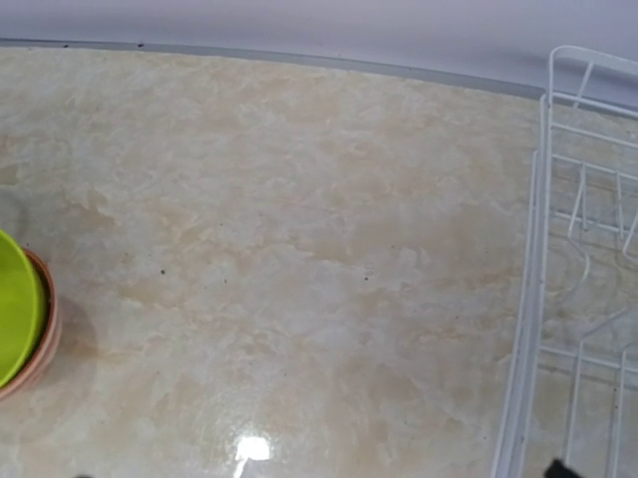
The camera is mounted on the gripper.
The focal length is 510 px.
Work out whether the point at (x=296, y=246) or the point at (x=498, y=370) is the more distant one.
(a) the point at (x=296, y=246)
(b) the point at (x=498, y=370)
a
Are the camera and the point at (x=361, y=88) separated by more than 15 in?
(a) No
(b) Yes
b
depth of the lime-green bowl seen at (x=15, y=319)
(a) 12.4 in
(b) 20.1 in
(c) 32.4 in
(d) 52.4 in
a
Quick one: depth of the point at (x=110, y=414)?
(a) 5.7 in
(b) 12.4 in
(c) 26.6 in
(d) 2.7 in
b
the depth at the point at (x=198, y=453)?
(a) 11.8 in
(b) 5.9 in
a
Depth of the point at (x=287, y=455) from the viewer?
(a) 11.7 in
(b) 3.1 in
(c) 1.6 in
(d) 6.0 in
a
